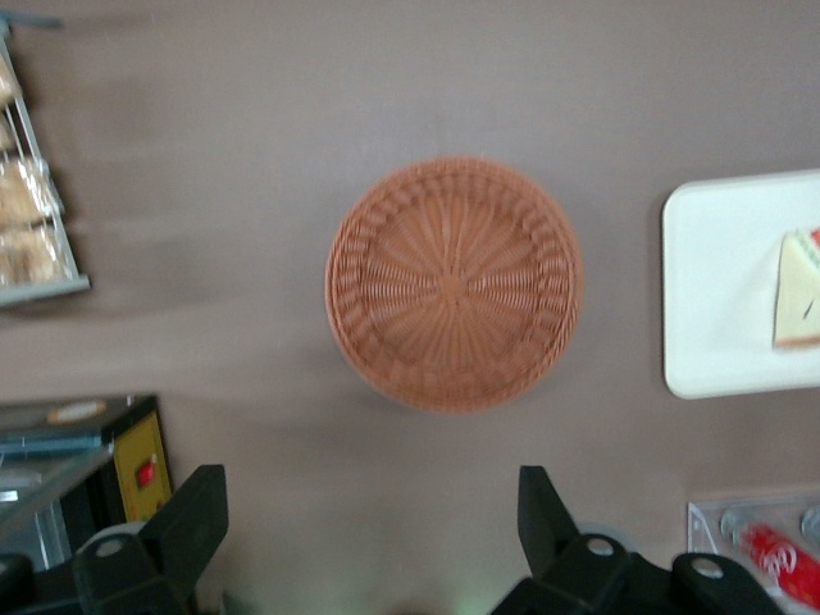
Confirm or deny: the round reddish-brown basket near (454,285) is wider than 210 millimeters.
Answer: Yes
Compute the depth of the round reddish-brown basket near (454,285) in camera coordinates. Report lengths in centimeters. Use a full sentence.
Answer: The distance from the camera to the round reddish-brown basket near (454,285) is 60.6 centimeters.
